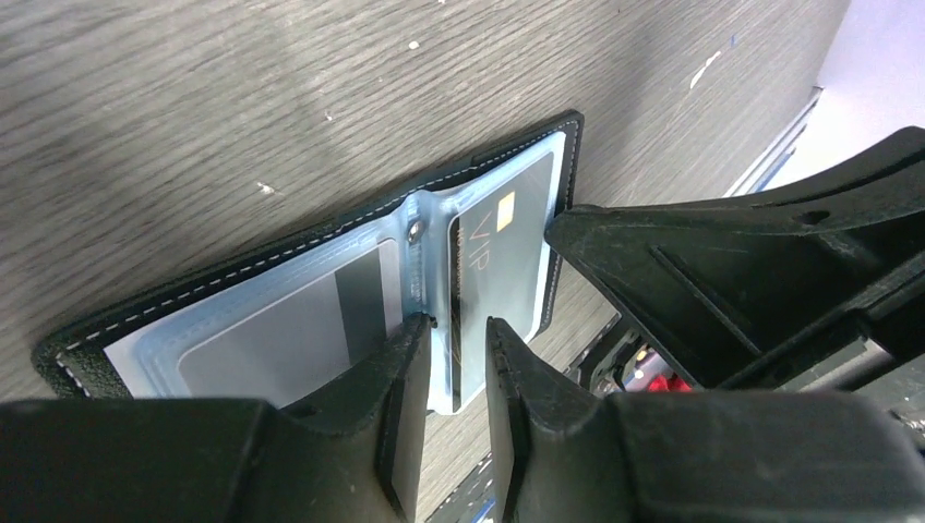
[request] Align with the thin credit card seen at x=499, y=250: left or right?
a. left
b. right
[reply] b
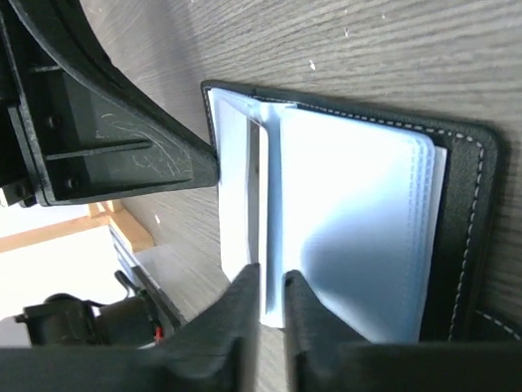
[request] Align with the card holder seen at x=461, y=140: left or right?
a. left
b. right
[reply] b
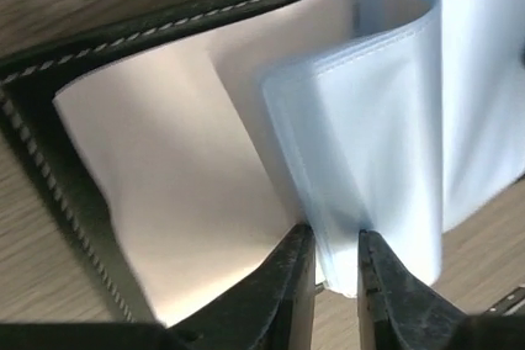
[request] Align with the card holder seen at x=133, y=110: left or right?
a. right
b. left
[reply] b
